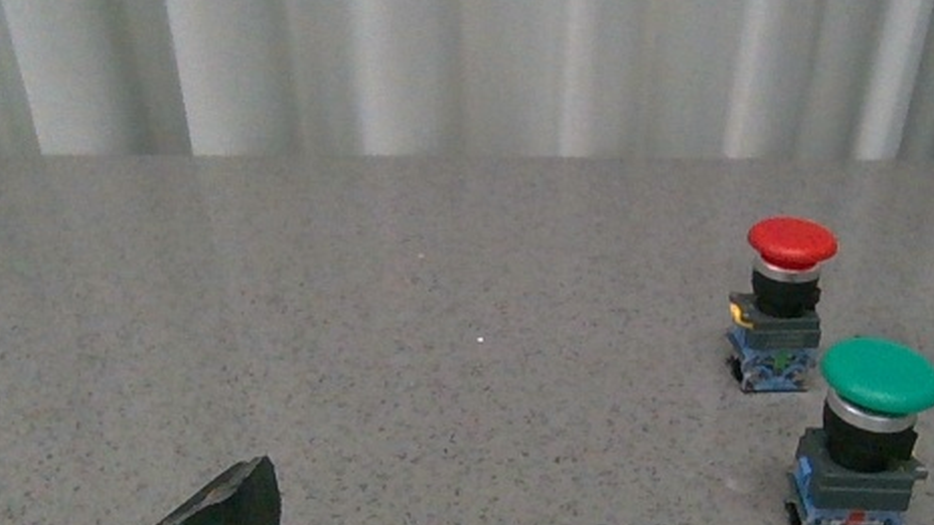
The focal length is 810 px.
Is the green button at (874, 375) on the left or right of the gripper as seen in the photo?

right

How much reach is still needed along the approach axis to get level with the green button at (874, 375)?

roughly 12.9 centimeters

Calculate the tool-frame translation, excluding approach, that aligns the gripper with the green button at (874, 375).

right 10.1 centimeters, down 7.8 centimeters

